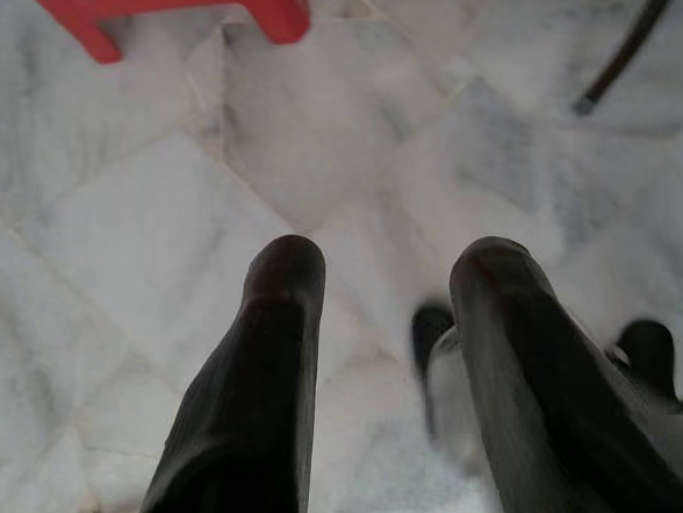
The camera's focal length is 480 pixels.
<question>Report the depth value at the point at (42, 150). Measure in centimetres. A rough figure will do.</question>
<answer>73</answer>
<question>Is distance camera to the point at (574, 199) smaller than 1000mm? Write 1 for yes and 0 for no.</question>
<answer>1</answer>
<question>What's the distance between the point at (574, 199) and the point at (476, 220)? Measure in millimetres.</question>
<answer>134</answer>
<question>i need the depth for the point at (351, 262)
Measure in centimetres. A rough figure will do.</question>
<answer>66</answer>
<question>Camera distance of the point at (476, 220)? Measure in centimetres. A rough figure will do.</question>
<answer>65</answer>
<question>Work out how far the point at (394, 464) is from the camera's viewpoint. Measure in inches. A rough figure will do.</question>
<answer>25</answer>
